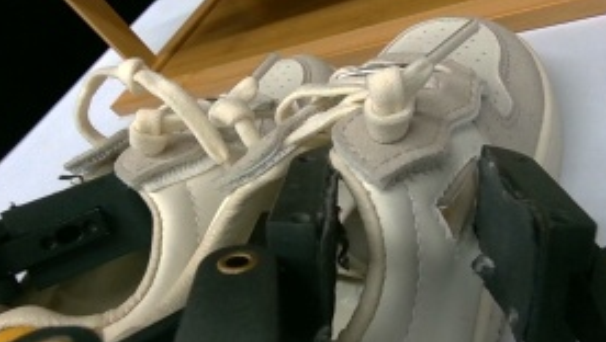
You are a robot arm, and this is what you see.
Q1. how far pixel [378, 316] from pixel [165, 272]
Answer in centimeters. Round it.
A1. 5

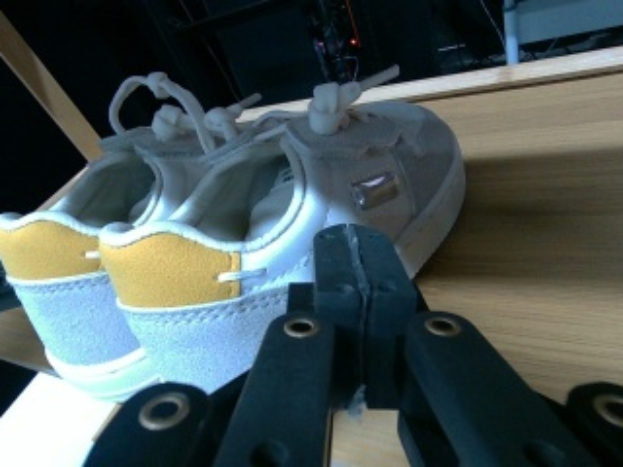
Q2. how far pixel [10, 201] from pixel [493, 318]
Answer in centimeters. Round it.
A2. 127

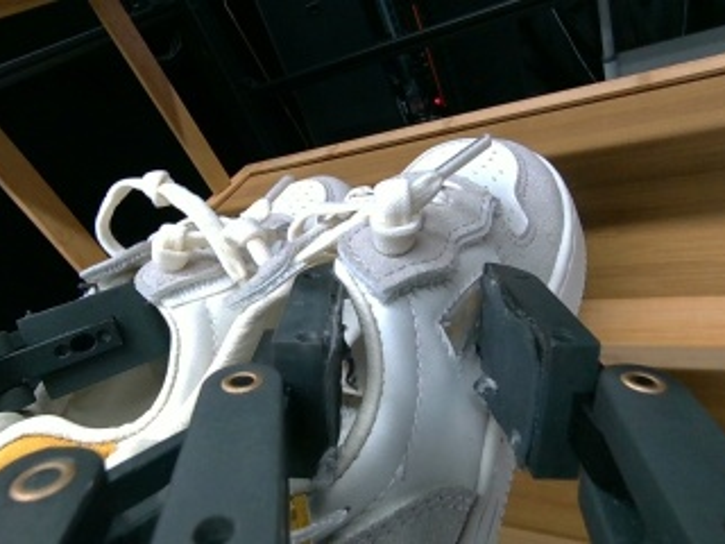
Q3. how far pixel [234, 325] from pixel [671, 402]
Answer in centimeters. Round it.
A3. 10

